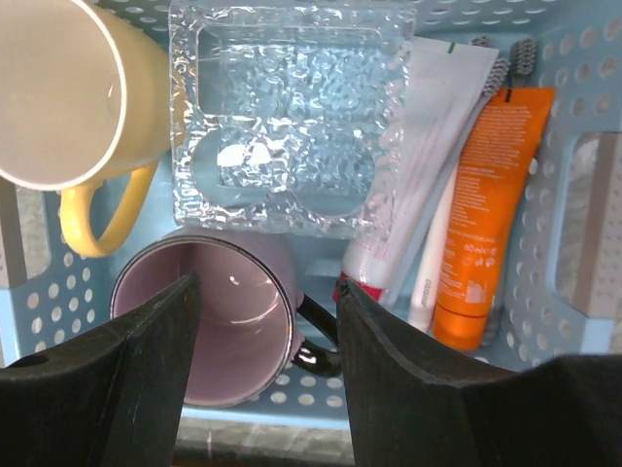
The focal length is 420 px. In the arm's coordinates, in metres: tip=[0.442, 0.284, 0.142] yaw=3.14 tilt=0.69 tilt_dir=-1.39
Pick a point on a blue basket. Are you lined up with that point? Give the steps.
Blue basket: pixel (602, 38)
Where the gripper would land, going straight down: (304, 221)
Gap right in the picture ~ 0.132 m
Gap up in the picture ~ 0.093 m
Picture right, in the arm's axes = (cos(yaw), sin(yaw)) = (cos(3.14), sin(3.14)) = (-1.000, 0.002)
Picture up, in the arm's axes = (-sin(yaw), cos(yaw)) = (-0.002, -1.000)
Move = gap right * picture right + gap up * picture up = 0.132 * (-1.000, 0.002) + 0.093 * (-0.002, -1.000) = (-0.132, -0.093) m
New position = tip + move = (0.442, 0.284) + (-0.132, -0.093) = (0.310, 0.191) m
Distance to move = sqrt((-0.132)**2 + (-0.093)**2) = 0.161 m
Lined up (within 0.02 m)? 0.161 >= 0.02, so no
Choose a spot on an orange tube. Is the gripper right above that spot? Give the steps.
Orange tube: pixel (504, 140)
Where the gripper would land, going straight down: (304, 221)
Gap right in the picture ~ 0.110 m
Gap up in the picture ~ 0.051 m
Picture right, in the arm's axes = (cos(yaw), sin(yaw)) = (cos(3.14), sin(3.14)) = (-1.000, 0.002)
Picture up, in the arm's axes = (-sin(yaw), cos(yaw)) = (-0.002, -1.000)
Move = gap right * picture right + gap up * picture up = 0.110 * (-1.000, 0.002) + 0.051 * (-0.002, -1.000) = (-0.110, -0.051) m
New position = tip + move = (0.442, 0.284) + (-0.110, -0.051) = (0.332, 0.233) m
Distance to move = sqrt((-0.110)**2 + (-0.051)**2) = 0.121 m
Lined up (within 0.02 m)? 0.121 >= 0.02, so no
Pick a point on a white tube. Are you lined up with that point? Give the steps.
White tube: pixel (424, 294)
Where the gripper would land, going straight down: (304, 221)
Gap right in the picture ~ 0.076 m
Gap up in the picture ~ -0.042 m
Picture right, in the arm's axes = (cos(yaw), sin(yaw)) = (cos(3.14), sin(3.14)) = (-1.000, 0.002)
Picture up, in the arm's axes = (-sin(yaw), cos(yaw)) = (-0.002, -1.000)
Move = gap right * picture right + gap up * picture up = 0.076 * (-1.000, 0.002) + (-0.042) * (-0.002, -1.000) = (-0.076, 0.042) m
New position = tip + move = (0.442, 0.284) + (-0.076, 0.042) = (0.366, 0.326) m
Distance to move = sqrt((-0.076)**2 + 0.042**2) = 0.087 m
Lined up (within 0.02 m)? 0.087 >= 0.02, so no
